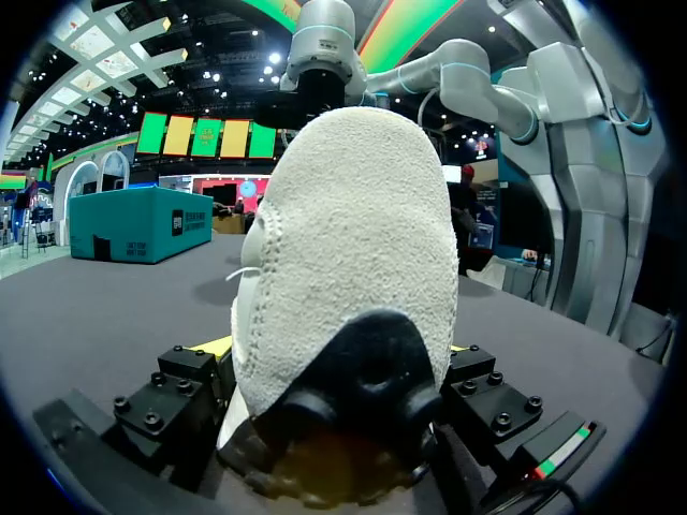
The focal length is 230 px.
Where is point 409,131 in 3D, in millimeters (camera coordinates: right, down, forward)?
(26, -44, 67)

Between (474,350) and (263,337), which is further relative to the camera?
(474,350)

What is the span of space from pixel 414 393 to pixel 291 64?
35.7 cm

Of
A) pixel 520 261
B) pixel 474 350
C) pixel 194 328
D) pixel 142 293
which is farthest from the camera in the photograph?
pixel 520 261

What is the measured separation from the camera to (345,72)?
24.3 centimetres

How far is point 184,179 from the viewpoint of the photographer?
4130 mm

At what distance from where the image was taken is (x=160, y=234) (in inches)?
13.06

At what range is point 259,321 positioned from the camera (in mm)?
54

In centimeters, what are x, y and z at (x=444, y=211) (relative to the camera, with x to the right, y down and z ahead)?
(3.4, -1.4, 6.4)

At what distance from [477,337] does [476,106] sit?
47.8cm

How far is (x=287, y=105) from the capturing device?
0.236m

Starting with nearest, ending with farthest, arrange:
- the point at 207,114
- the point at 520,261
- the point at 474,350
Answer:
the point at 474,350 → the point at 520,261 → the point at 207,114

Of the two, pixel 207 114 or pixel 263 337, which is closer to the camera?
pixel 263 337

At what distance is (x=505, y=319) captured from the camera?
20.8 centimetres

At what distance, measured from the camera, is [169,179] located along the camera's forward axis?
402.3 cm

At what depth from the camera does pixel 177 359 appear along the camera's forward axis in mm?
60

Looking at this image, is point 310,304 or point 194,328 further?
point 194,328

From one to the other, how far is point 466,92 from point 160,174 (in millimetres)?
5917

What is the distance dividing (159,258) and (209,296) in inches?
8.60

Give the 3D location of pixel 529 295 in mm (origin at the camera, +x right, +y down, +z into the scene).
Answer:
(923, 184, 777)

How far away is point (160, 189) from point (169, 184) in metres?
5.415

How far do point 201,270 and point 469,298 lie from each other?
0.413 meters

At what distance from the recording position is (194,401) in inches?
1.94
